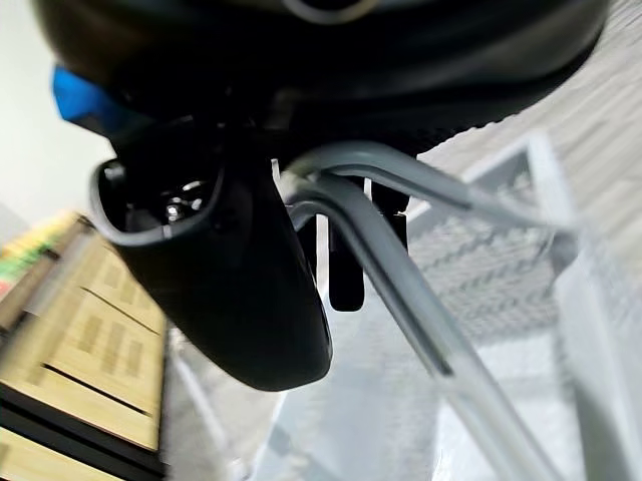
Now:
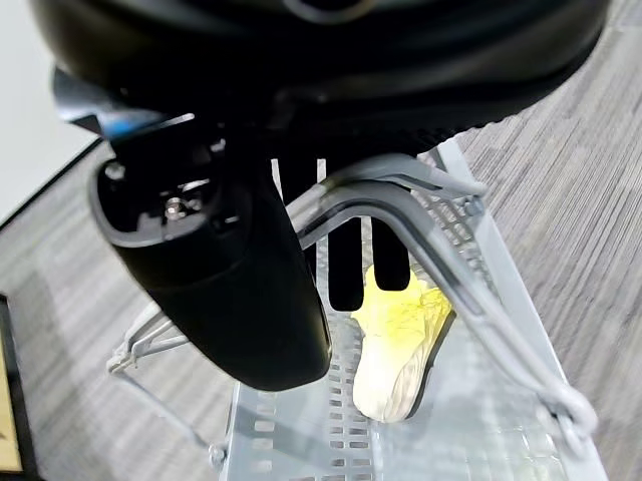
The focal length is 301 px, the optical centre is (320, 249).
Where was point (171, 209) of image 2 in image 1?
on the gripper
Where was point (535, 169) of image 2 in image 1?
out of view
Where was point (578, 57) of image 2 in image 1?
on the gripper
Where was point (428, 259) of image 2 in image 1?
moved
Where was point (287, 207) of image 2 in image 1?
moved
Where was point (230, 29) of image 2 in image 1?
on the gripper
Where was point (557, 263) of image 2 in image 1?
out of view
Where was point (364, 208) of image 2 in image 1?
moved
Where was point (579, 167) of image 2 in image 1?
out of view
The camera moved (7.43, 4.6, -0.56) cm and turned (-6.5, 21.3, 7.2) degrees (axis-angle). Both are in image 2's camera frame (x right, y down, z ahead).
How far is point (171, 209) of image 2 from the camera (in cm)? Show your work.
Same point in image 1: it moves with the camera, so can't triangulate
Depth by eye ≈ 5.2 cm
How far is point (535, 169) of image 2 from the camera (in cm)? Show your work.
Same point in image 1: out of view, so can't triangulate
Depth by eye ≈ 75.1 cm
